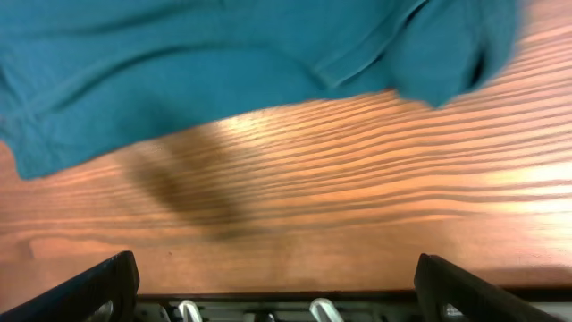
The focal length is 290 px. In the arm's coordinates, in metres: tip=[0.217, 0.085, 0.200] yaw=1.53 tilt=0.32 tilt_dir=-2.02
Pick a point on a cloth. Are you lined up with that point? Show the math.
Cloth: pixel (126, 71)
Spot straight below the gripper: (347, 134)
Error right in the image: about -0.265 m
Error up in the image: about 0.060 m
Image right, in the arm's axes = (cos(yaw), sin(yaw)) = (cos(1.53), sin(1.53)) = (0.041, 0.999)
Image up, in the arm's axes = (-sin(yaw), cos(yaw)) = (-0.999, 0.041)
Move = error right * image right + error up * image up = -0.265 * (0.041, 0.999) + 0.060 * (-0.999, 0.041) = (-0.071, -0.262) m
New position = tip + move = (0.217, 0.085) + (-0.071, -0.262) = (0.146, -0.177) m
Length of the move = sqrt((-0.071)^2 + (-0.262)^2) = 0.271 m
Lined up (within 0.02 m)? 0.271 >= 0.02, so no
